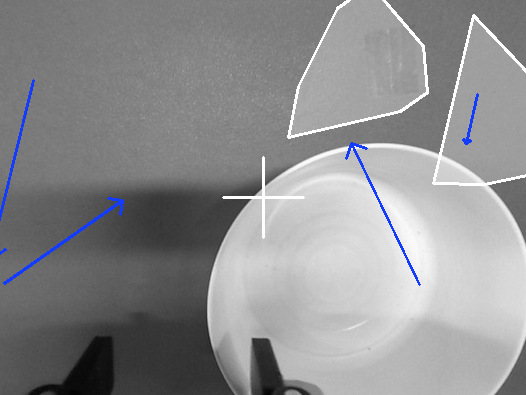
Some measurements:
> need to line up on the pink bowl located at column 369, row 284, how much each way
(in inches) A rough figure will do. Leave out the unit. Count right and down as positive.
3, -1
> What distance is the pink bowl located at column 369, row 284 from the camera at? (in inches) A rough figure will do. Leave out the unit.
7
